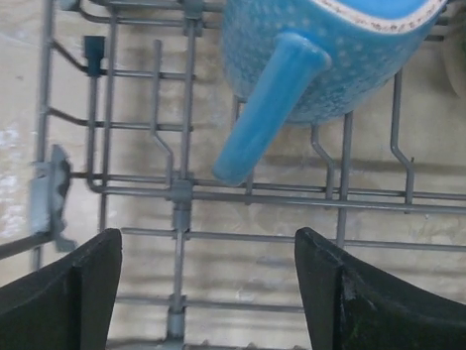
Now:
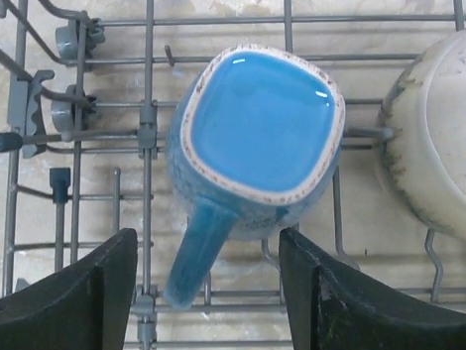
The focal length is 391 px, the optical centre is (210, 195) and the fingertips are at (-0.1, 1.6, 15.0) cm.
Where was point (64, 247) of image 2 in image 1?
[97, 126]
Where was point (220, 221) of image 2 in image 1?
[305, 64]
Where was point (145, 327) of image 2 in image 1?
[180, 214]
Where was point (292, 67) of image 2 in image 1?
out of view
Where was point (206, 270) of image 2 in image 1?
[270, 138]
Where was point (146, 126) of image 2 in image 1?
out of view
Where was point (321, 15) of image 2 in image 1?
out of view
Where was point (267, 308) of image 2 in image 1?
[306, 209]
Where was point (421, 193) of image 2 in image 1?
out of view
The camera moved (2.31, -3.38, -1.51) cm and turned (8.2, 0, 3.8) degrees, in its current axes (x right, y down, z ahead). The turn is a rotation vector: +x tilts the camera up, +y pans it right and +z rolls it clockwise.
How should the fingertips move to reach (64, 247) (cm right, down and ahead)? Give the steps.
Match in image 1: (97, 126)
Lens distortion: small
With the camera's turn undone = (97, 126) rotated by (-8.2, 0, -3.8) degrees = (96, 190)
Disparity in y = 190 - 247 = -57 px
Pixels from centre = 190 - 195 = -5 px
Depth = (focal length · move down - pixels from centre · move ahead) / disparity = (391 · (-3.38) - (-5) · (-1.51)) / (-57) = (-1321.58 - 7.55) / (-57) = -1329.13 / (-57) = 23.3 cm
Right of the camera = (x - centre x) · depth / focal length = (64 - 210) · 23.3 / 391 = -8.7 cm
Down from the camera = (y - centre y) · depth / focal length = (247 - 195) · 23.3 / 391 = 3.1 cm
Offset = (right, down, depth) - fingertips = (-8.7, 3.1, 23.3) - (-0.1, 1.6, 15.0) = (-8.6, 1.5, 8.3) cm
Between the fingers? no
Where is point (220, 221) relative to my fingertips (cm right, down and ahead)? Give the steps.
Match in image 1: (305, 64)
Lens distortion: small
With the camera's turn undone = (305, 64) rotated by (-8.2, 0, -3.8) degrees = (295, 118)
Disparity in y = 118 - 221 = -103 px
Pixels from centre = 118 - 195 = -77 px
Depth = (focal length · move down - pixels from centre · move ahead) / disparity = (391 · (-3.38) - (-77) · (-1.51)) / (-103) = (-1321.58 - 116.27) / (-103) = -1437.85 / (-103) = 14.0 cm
Right of the camera = (x - centre x) · depth / focal length = (220 - 210) · 14.0 / 391 = 0.4 cm
Down from the camera = (y - centre y) · depth / focal length = (221 - 195) · 14.0 / 391 = 0.9 cm
Offset = (right, down, depth) - fingertips = (0.4, 0.9, 14.0) - (-0.1, 1.6, 15.0) = (0.5, -0.7, -1.0) cm
Between the fingers? maybe
